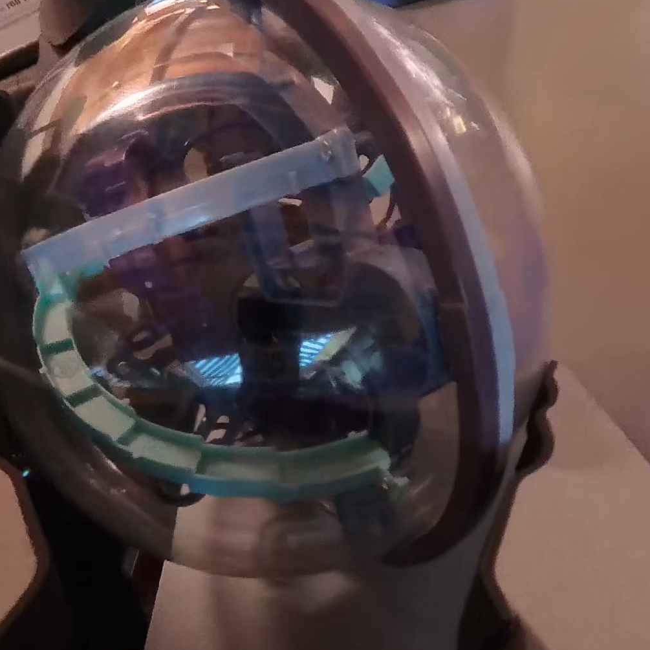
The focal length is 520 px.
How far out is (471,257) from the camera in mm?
86

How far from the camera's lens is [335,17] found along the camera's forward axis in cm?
9.3

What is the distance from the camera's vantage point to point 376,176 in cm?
9.3

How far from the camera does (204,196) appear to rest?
94 mm

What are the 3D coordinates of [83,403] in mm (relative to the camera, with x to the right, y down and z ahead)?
(-51, 17, 102)

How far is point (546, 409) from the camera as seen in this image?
110 mm

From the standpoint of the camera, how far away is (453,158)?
0.09 meters

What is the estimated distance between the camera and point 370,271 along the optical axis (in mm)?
94

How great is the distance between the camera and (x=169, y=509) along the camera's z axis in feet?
0.34

